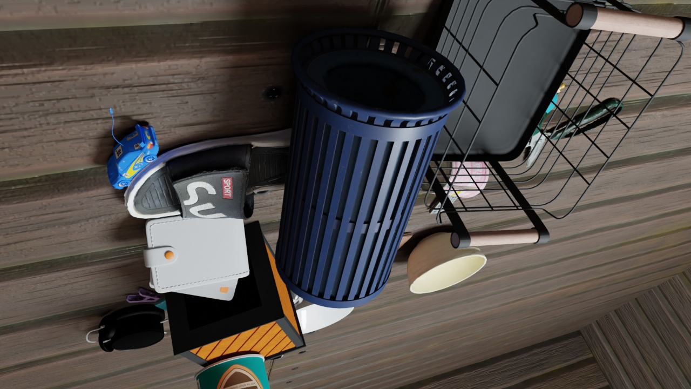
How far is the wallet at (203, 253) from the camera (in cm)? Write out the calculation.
Edges: (144, 258), (247, 258)
Actual size ~ 12.5 cm
Apparent size = 247 - 144 = 103 px
Focal length ~ 500 px
Depth = focal length * actual size / apparent size = 500 * 12.5 / 103 = 60.7 cm
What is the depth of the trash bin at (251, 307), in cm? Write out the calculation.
Edges: (245, 224), (293, 350)
Actual size ~ 19.3 cm
Apparent size = sqrt((293 - 245)**2 + (350 - 224)**2) = 135 px
Depth = focal length * actual size / apparent size = 500 * 19.3 / 135 = 71.5 cm
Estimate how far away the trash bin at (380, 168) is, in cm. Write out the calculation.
Edges: (379, 29), (356, 306)
Actual size ~ 26.4 cm
Apparent size = sqrt((379 - 356)**2 + (306 - 29)**2) = 278 px
Depth = focal length * actual size / apparent size = 500 * 26.4 / 278 = 47.5 cm
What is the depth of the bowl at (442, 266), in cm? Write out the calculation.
Edges: (408, 286), (485, 255)
Actual size ~ 15.4 cm
Apparent size = sqrt((485 - 408)**2 + (286 - 255)**2) = 83 px
Depth = focal length * actual size / apparent size = 500 * 15.4 / 83 = 92.8 cm
